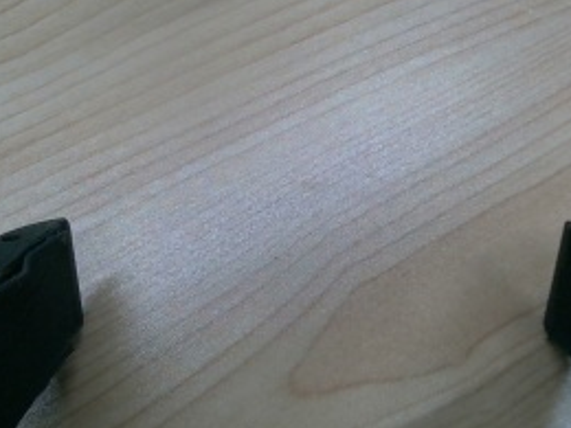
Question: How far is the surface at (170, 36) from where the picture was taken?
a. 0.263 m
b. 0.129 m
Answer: b.

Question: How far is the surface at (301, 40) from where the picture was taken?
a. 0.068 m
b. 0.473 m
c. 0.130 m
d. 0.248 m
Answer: c.

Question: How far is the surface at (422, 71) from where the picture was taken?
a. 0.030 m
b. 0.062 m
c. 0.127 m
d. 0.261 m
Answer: c.

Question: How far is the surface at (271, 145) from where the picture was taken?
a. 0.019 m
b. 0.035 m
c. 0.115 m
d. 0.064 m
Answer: c.

